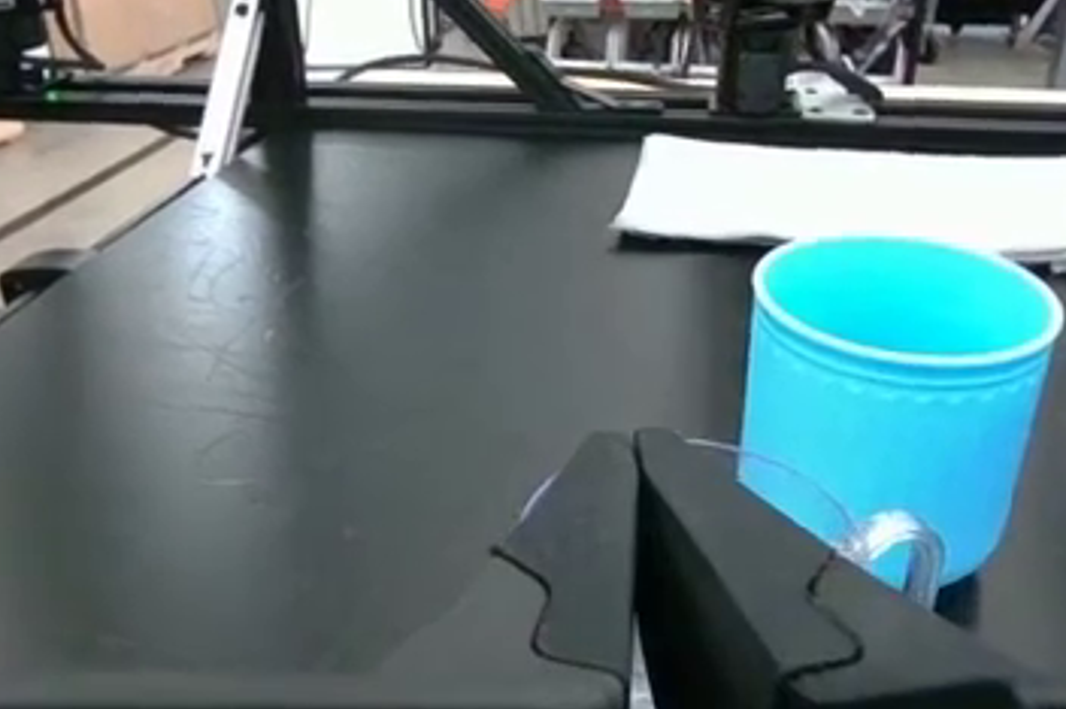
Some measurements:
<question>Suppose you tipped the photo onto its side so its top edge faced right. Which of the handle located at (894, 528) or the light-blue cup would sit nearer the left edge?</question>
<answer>the handle</answer>
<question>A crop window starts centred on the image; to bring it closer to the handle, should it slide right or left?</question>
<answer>right</answer>
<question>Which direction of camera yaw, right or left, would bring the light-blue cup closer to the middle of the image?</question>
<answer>right</answer>
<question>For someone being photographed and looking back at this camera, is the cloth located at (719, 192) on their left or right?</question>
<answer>left</answer>
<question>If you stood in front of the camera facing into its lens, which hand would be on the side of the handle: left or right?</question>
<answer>left</answer>
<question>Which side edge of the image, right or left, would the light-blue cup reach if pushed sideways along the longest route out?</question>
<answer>left</answer>
